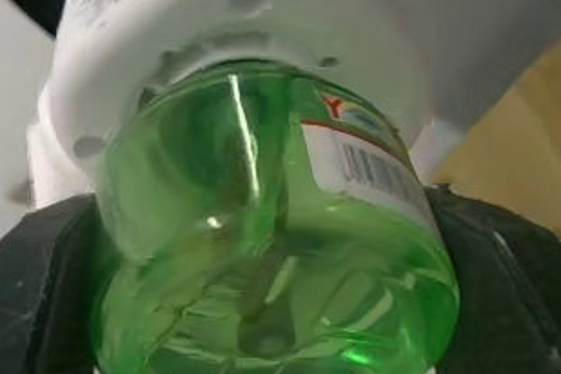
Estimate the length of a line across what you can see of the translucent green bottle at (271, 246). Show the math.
True span ≈ 3.6 cm
Endpoints: (111, 246), (442, 246)
Span in pixels = 442 - 111 = 331 px
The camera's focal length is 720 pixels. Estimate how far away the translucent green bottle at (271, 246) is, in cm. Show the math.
Depth = focal length × true span / span in pixels = 720 × 3.6 / 331 = 7.8 cm
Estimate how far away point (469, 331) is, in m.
0.081
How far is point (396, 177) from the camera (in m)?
0.082
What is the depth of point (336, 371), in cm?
8.8
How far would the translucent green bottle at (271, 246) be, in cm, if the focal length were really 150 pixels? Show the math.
Depth = focal length × true span / span in pixels = 150 × 3.6 / 331 = 1.6 cm
